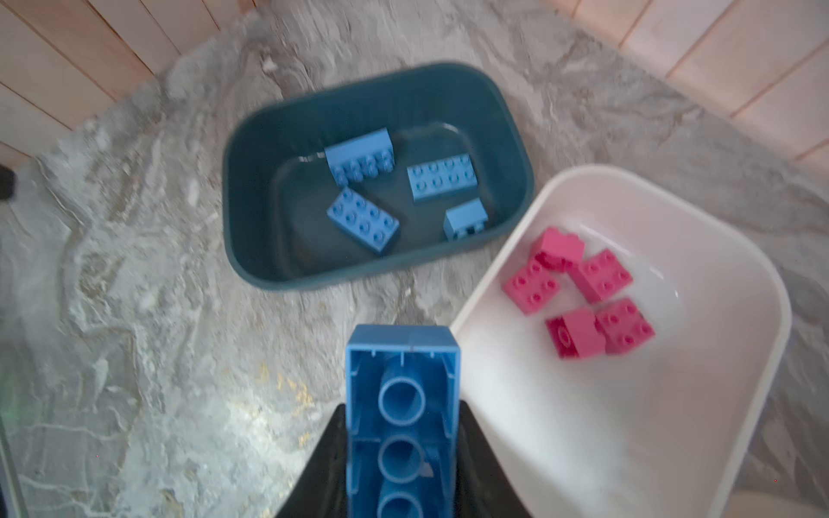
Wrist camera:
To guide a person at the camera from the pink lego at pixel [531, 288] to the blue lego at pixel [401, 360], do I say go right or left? left
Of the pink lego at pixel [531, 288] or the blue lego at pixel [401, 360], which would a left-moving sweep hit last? the blue lego
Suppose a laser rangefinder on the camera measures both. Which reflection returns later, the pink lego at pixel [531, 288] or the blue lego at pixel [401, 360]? the pink lego
